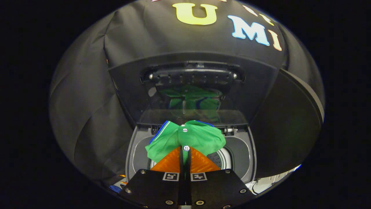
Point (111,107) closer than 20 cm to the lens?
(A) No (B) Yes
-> A
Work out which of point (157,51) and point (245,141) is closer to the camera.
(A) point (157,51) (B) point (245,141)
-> B
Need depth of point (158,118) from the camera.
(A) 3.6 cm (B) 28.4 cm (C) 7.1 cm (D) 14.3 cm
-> B
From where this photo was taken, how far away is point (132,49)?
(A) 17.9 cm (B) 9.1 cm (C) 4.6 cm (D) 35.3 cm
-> D
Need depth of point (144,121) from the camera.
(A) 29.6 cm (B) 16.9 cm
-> A
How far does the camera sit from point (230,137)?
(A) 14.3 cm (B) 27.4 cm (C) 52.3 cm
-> B
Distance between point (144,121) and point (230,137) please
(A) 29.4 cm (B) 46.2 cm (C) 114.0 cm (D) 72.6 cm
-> A
